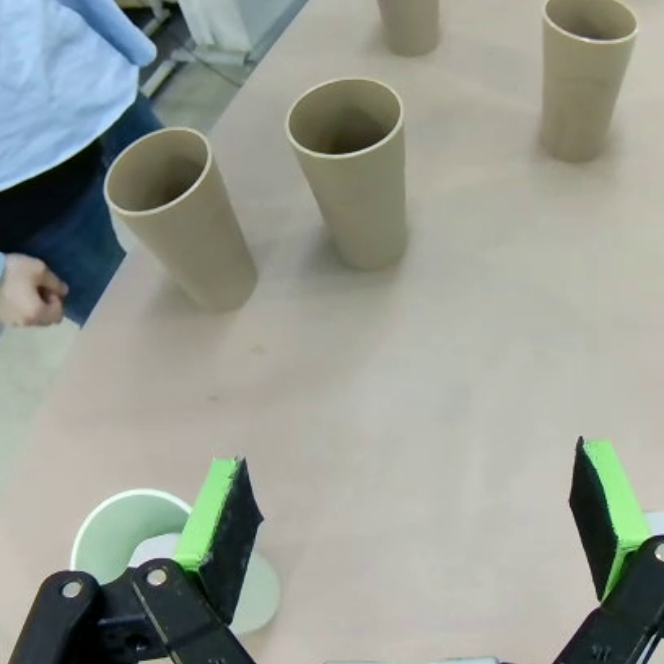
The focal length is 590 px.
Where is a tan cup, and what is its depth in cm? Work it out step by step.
Position in the image: (179, 228)
Endpoints: (141, 241), (230, 206)
Apparent size = sqrt((230 - 141)^2 + (241 - 206)^2) = 96 px
True size ≈ 7.5 cm
Distance from the camera = focal length * true size / apparent size = 590 * 7.5 / 96 = 46.1 cm
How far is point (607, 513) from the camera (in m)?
0.10
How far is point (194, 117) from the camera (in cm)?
207.5
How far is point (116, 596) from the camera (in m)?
0.09
